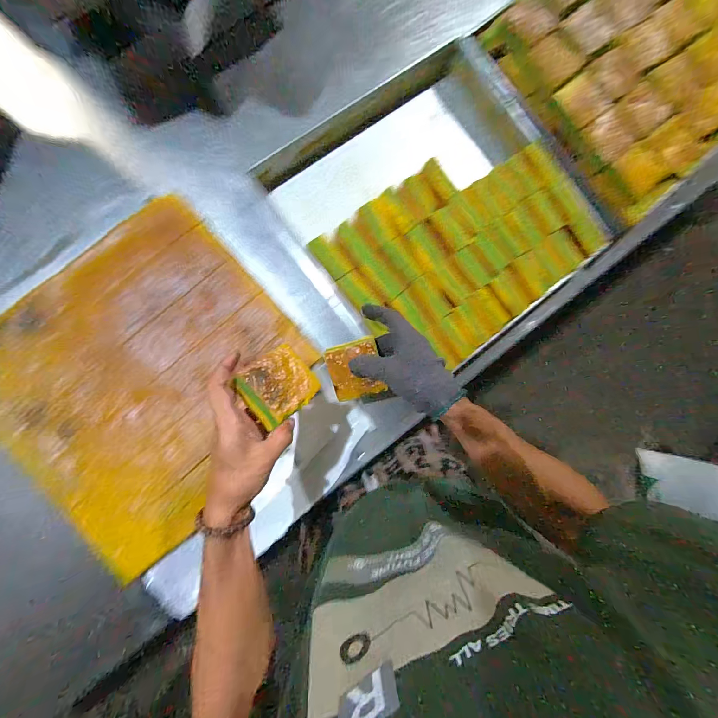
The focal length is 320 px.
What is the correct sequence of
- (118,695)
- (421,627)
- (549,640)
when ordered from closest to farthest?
(549,640)
(421,627)
(118,695)

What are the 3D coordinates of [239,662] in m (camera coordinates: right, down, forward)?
(-0.114, 0.289, 0.303)

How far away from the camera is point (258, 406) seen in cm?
33.1

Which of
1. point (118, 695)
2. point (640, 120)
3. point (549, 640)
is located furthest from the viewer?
point (640, 120)

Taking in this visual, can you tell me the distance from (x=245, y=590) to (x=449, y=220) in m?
0.56

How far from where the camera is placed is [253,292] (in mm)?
522

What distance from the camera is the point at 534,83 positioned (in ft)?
1.76

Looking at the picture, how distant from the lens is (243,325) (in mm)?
505

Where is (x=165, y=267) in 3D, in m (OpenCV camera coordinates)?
(-0.302, -0.142, 0.497)

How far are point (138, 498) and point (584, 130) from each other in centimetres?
90.9

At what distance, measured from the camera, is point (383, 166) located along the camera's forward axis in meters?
0.60

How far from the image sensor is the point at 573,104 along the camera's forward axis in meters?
0.53

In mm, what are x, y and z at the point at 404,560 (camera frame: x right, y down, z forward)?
(47, 208, 327)

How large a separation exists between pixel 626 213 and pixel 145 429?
32.84 inches

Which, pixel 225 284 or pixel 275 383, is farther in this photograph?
pixel 225 284

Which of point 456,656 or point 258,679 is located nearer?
point 456,656

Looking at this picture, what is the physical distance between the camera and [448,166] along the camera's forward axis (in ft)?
1.96

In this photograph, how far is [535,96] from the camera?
54.4cm

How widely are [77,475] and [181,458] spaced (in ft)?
0.43

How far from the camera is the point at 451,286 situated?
50.6cm

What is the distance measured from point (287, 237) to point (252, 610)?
52.1 centimetres

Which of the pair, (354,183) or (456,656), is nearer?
(456,656)

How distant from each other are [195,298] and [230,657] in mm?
443
